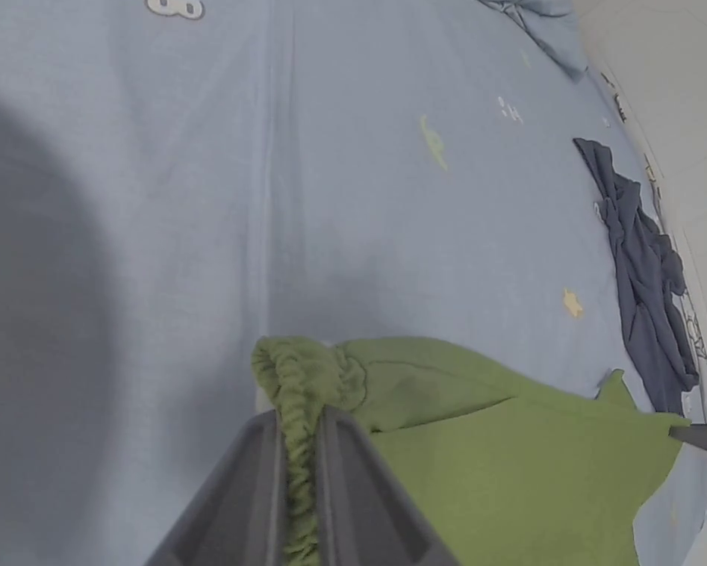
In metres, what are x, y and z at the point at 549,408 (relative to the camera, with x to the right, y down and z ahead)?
(0.148, 0.096, 0.279)

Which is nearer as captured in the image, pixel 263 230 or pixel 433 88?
pixel 263 230

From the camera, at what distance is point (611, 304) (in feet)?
1.51

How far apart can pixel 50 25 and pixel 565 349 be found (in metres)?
0.47

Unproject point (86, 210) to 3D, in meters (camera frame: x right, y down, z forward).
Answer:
(-0.117, -0.029, 0.144)

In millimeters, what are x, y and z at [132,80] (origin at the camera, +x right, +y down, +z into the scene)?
(-119, -108, 169)

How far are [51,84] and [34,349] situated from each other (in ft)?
0.43

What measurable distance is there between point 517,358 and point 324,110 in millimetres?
237

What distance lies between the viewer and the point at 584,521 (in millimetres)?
272

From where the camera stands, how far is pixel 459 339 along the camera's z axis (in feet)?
0.87

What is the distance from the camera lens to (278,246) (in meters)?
0.20

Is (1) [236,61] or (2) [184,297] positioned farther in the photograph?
(1) [236,61]

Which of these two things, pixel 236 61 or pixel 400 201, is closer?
pixel 236 61

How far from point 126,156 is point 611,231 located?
1.993 ft

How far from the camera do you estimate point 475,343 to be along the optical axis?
27.4 cm

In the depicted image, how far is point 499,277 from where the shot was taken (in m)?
0.31

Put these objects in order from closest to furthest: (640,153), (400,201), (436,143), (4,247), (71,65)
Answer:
1. (4,247)
2. (71,65)
3. (400,201)
4. (436,143)
5. (640,153)

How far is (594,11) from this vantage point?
3.107 feet

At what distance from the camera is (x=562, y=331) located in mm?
357

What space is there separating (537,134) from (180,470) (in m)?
0.53

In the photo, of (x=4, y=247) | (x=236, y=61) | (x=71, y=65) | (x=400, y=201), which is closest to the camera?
(x=4, y=247)

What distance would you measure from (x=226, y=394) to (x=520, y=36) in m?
0.76

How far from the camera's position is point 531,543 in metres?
0.23
